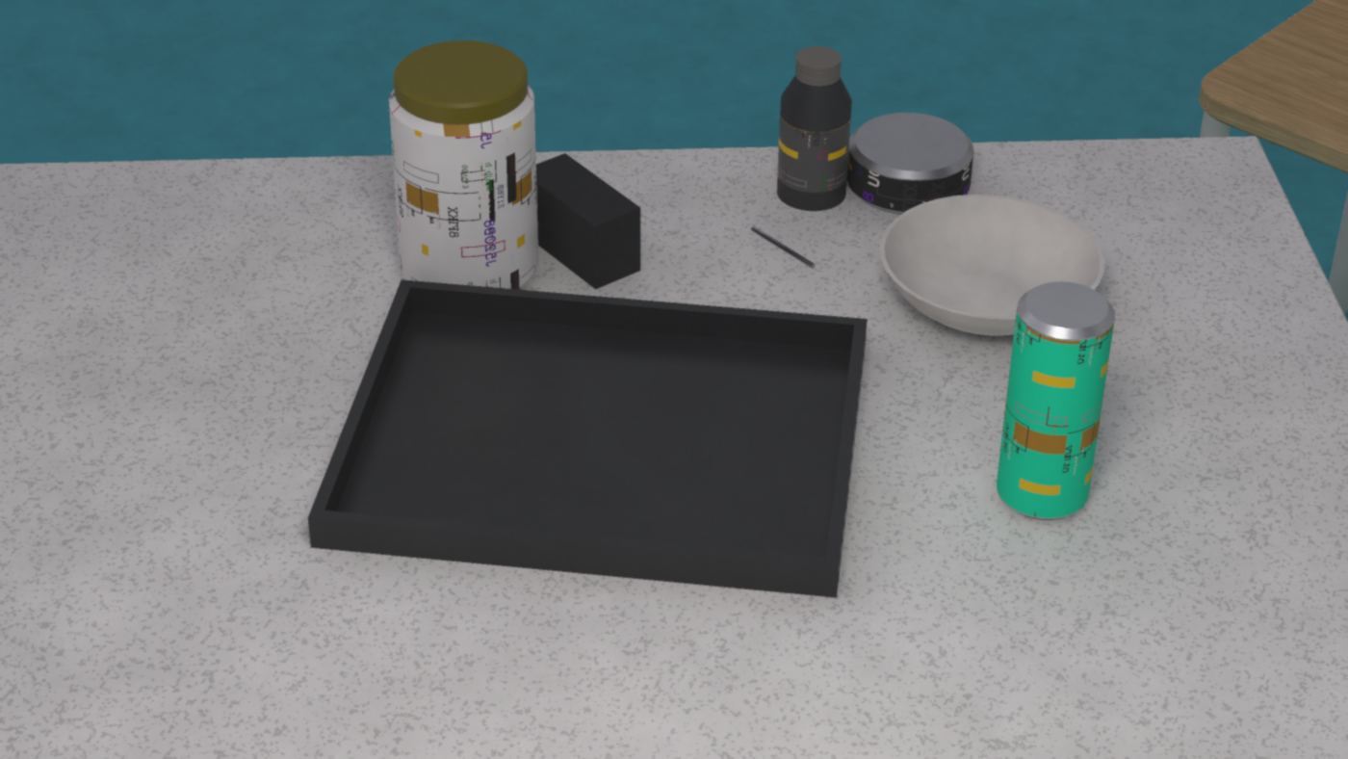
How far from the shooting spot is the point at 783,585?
52.04 inches

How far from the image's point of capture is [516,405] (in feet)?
4.77

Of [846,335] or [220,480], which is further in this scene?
[846,335]

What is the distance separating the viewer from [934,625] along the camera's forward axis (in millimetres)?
1305

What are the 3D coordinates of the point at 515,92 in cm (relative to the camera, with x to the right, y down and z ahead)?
(-9.6, -17.4, 146.9)

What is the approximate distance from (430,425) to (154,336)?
20.2 cm

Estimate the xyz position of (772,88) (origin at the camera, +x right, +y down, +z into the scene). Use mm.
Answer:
(134, -395, 3276)

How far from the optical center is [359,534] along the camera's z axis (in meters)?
1.34

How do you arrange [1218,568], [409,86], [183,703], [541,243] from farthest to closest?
[541,243]
[409,86]
[1218,568]
[183,703]

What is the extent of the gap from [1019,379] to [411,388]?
0.38 metres

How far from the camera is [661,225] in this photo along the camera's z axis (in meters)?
1.62

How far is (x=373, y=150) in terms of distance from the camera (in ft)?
10.28

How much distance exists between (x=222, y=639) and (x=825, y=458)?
36.4 cm

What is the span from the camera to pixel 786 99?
1.60 metres

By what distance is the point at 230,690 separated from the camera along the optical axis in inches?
49.59

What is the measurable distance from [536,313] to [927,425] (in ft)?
0.85

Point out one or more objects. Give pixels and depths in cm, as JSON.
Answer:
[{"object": "jar", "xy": [465, 166], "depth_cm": 147.4}]

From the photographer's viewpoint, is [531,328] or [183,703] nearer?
[183,703]
